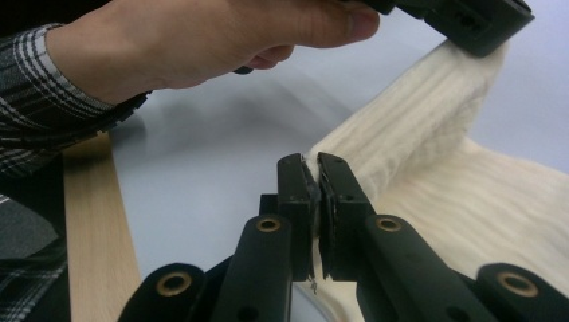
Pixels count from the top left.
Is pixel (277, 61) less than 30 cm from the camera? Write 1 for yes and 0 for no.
1
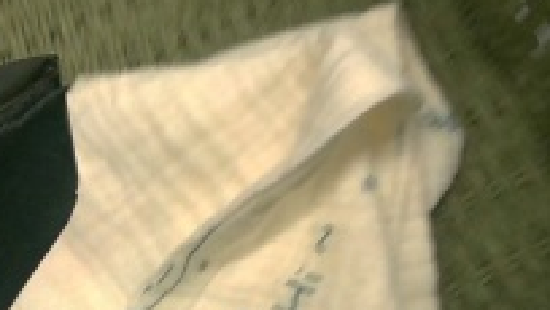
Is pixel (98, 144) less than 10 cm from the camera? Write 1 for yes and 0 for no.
0
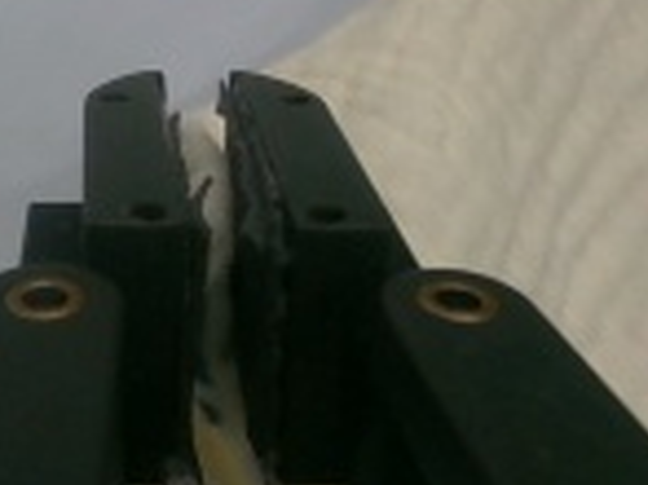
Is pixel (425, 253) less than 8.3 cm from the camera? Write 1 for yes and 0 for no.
0
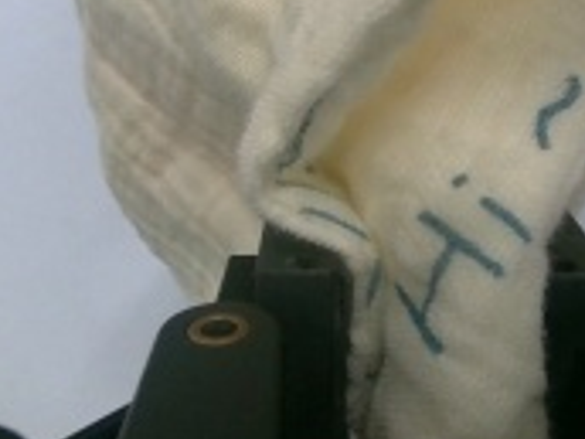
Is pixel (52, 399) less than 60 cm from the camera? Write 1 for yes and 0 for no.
1
